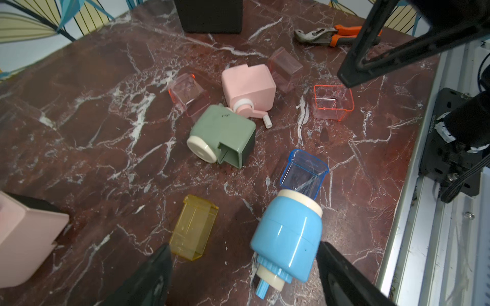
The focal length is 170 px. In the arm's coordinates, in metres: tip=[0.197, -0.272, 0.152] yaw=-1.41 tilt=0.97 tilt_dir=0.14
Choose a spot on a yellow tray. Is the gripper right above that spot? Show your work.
Yellow tray: pixel (193, 229)
Going straight down, the gripper lands at: (241, 250)
Error right in the picture ≈ -0.055 m
Error up in the picture ≈ 0.020 m
Picture right, in the arm's axes = (cos(yaw), sin(yaw)) = (cos(-1.41), sin(-1.41)) = (0.160, -0.987)
Picture up, in the arm's axes = (-sin(yaw), cos(yaw)) = (0.987, 0.160)
Move = error right × picture right + error up × picture up = -0.055 × (0.160, -0.987) + 0.020 × (0.987, 0.160) = (0.011, 0.057) m
Target = tip + move = (0.197, -0.272) + (0.011, 0.057) = (0.208, -0.215) m
Length of the move = √(0.011² + 0.057²) = 0.058 m
Lined up (within 0.02 m)? 0.058 ≥ 0.02, so no
